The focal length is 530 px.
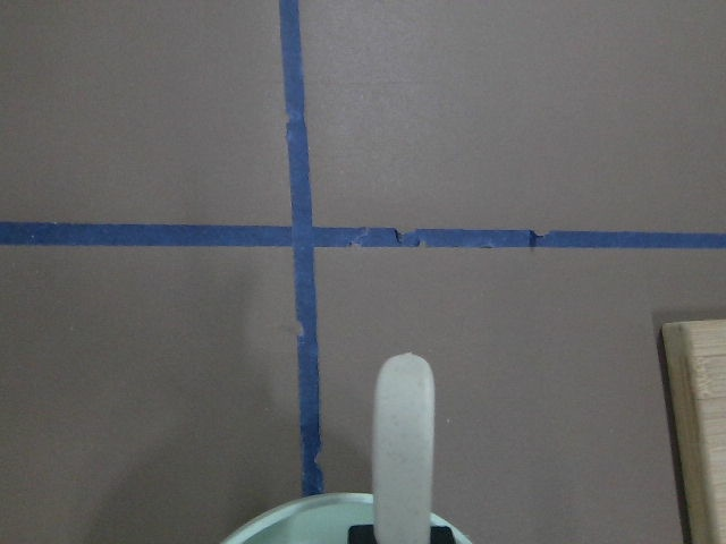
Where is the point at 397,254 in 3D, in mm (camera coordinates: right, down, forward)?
(17, -10, 263)

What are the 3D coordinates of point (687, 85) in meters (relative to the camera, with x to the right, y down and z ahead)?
(0.206, -0.120, 0.333)

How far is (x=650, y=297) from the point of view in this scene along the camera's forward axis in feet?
0.987

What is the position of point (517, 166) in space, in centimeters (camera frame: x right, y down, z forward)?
(8.5, -6.0, 29.0)

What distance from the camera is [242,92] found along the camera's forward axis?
255 millimetres

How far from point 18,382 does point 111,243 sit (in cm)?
6.7

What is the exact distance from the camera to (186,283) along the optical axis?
0.768 ft

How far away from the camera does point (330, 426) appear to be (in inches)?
9.48

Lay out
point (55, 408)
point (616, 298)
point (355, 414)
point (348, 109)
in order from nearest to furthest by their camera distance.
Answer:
1. point (55, 408)
2. point (355, 414)
3. point (348, 109)
4. point (616, 298)

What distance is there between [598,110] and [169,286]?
25.8cm

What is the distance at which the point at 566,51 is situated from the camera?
1.019ft

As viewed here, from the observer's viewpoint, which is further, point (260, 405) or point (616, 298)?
point (616, 298)

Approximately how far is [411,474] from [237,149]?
0.173m

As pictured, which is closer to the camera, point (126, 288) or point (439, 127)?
point (126, 288)

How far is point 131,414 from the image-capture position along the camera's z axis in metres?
0.220

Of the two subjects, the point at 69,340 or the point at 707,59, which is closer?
the point at 69,340

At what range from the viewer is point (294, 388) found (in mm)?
239

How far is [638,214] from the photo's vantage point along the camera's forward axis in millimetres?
308

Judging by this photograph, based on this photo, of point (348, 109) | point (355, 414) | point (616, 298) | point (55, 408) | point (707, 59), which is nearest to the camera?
point (55, 408)

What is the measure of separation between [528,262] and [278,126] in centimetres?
14.7

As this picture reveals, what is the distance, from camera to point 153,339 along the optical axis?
22.7 cm

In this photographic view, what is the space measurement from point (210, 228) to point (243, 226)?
15 millimetres
